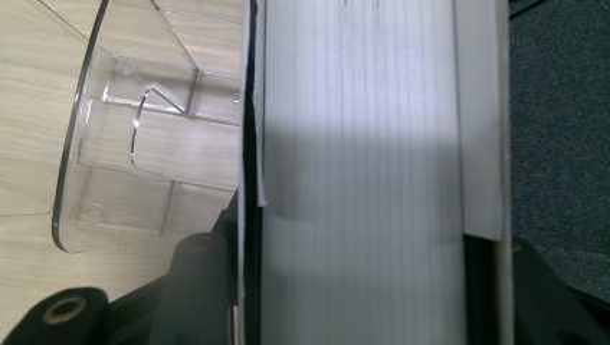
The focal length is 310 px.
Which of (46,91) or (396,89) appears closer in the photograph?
(396,89)

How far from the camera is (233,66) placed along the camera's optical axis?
0.876ft

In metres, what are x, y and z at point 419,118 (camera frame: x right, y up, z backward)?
(0.026, 0.012, -0.071)

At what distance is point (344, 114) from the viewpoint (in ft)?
0.233

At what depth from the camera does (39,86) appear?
10.29 inches

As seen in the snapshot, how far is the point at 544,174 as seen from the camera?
93.8 centimetres

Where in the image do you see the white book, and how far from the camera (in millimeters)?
(360, 173), 70 millimeters

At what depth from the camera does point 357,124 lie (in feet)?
0.233

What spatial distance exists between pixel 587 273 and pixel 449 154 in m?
1.199

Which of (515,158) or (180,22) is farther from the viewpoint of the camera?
(515,158)

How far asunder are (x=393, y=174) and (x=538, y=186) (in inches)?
43.45

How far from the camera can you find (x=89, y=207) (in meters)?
0.253

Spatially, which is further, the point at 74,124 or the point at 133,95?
the point at 133,95

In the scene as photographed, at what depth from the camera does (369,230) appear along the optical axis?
0.228 feet

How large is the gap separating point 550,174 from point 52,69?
3.854 feet

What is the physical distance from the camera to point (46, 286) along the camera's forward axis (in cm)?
24.8

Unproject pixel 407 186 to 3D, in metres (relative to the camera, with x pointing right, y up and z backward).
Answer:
(0.023, -0.003, -0.070)

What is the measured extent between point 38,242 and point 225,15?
24.3 centimetres
